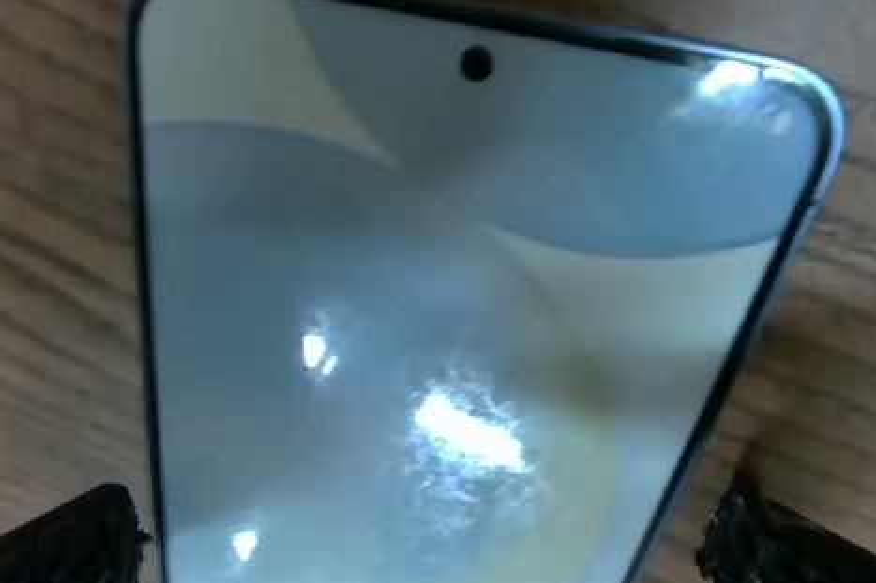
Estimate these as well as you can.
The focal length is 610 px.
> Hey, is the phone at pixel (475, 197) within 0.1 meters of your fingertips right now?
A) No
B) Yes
B
